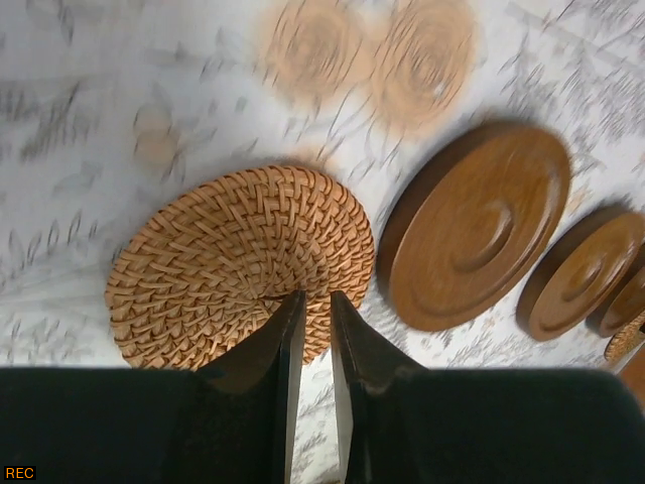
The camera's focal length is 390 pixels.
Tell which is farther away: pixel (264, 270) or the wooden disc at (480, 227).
the wooden disc at (480, 227)
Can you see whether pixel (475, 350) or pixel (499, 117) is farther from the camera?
pixel (475, 350)
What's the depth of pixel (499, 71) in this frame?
about 5.8 inches
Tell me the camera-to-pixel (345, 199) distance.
about 5.5 inches
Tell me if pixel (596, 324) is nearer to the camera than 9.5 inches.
nope
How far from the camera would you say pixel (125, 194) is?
about 4.2 inches
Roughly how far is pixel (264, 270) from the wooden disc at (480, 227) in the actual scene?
about 4.1 inches
